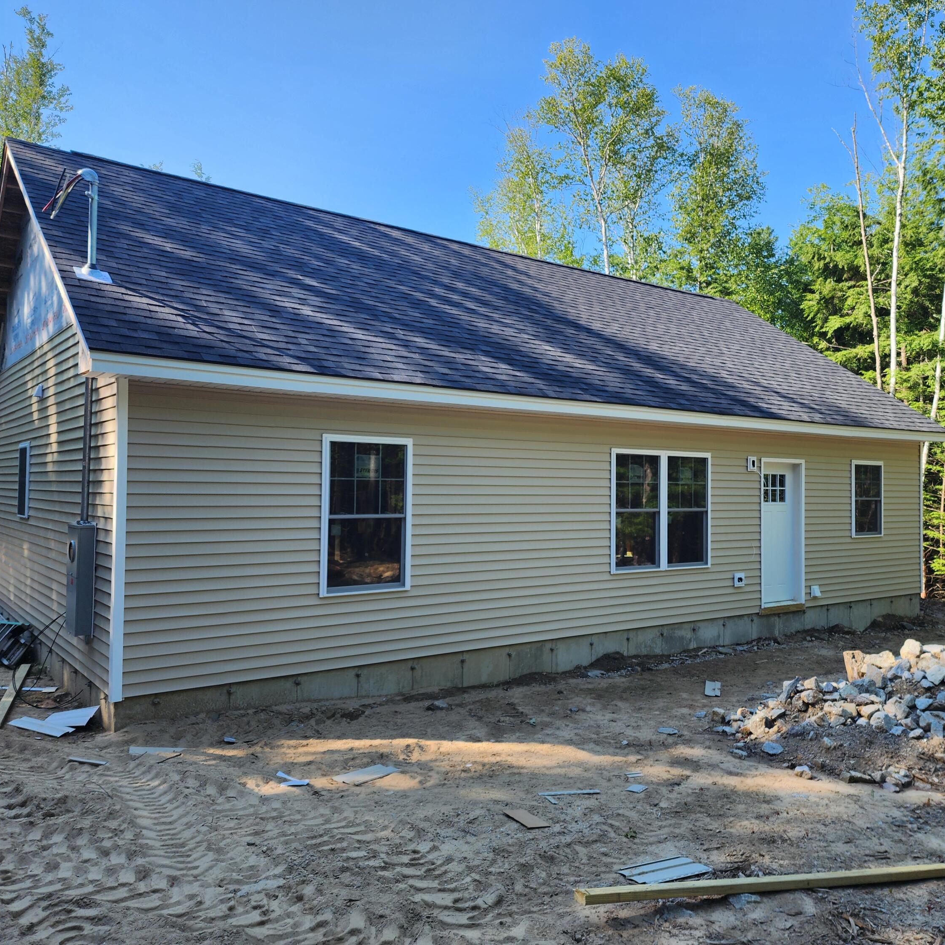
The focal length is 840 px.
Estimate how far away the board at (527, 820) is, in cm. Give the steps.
Edge pixels: (506, 808), (545, 828)
True size ≈ 26.5 cm
Apparent size = sqrt((545 - 506)^2 + (828 - 808)^2) = 44 px
Depth = focal length * true size / apparent size = 840 * 26.5 / 44 = 505.9 cm
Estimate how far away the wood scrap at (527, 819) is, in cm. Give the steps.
Edge pixels: (506, 808), (544, 828)
True size ≈ 26.4 cm
Apparent size = sqrt((544 - 506)^2 + (828 - 808)^2) = 43 px
Depth = focal length * true size / apparent size = 840 * 26.4 / 43 = 515.7 cm
